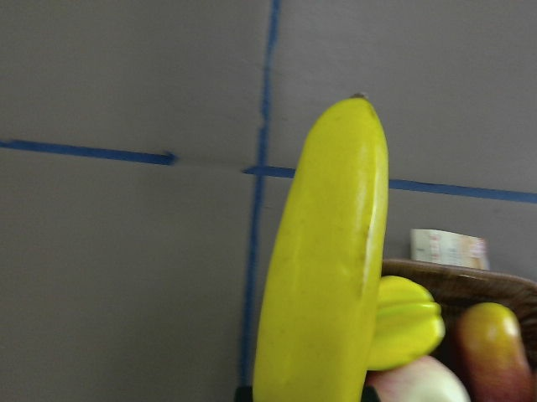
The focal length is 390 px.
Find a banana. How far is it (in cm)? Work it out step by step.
Location: (321, 288)
Endpoints: (275, 244), (381, 258)
Apparent span = √((381 - 275)² + (258 - 244)²) = 107 px
True span ≈ 3.7 cm
Depth = focal length × true span / apparent span = 390 × 3.7 / 107 = 13.5 cm
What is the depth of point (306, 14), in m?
0.428
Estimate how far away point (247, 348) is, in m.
0.375
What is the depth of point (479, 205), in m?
0.399
